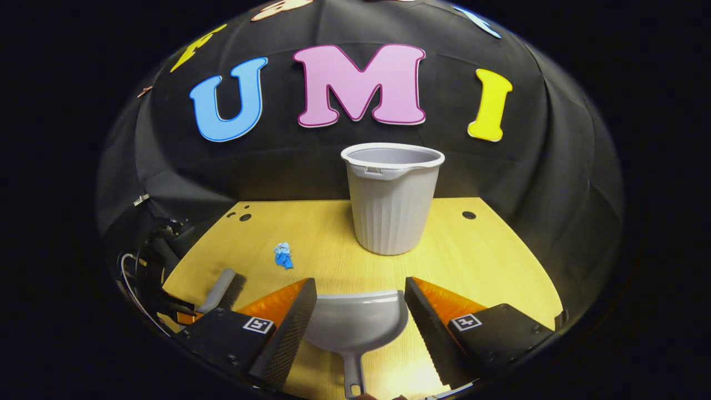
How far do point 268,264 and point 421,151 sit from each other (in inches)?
19.60

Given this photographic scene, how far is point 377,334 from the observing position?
8.90 inches

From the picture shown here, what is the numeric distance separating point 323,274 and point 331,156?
372 millimetres

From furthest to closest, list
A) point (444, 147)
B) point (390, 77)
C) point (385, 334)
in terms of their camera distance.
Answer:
point (444, 147)
point (390, 77)
point (385, 334)

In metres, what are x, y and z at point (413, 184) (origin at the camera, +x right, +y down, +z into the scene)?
(0.098, -0.040, 0.293)

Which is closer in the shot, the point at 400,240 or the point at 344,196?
the point at 400,240

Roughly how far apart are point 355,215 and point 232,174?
0.519 m

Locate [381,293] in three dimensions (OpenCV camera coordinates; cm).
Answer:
(5.0, 19.9, 30.7)

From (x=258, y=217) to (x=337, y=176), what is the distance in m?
0.333

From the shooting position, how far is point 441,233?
45.8 cm

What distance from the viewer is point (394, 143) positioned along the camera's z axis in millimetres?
476

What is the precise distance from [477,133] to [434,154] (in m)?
0.253

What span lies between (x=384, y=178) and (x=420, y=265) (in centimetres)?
24.9

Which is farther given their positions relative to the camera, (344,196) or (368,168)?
(344,196)

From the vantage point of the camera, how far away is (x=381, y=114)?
418 mm

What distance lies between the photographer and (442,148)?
478 millimetres

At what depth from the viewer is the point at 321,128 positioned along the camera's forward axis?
1.469 feet

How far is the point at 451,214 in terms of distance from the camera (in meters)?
0.533

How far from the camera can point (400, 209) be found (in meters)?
0.326

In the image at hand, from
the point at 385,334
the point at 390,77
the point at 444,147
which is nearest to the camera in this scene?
the point at 385,334

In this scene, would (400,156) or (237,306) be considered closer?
(237,306)

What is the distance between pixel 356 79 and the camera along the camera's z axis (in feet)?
1.155

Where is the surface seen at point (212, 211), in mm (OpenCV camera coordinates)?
(-670, 39, 623)
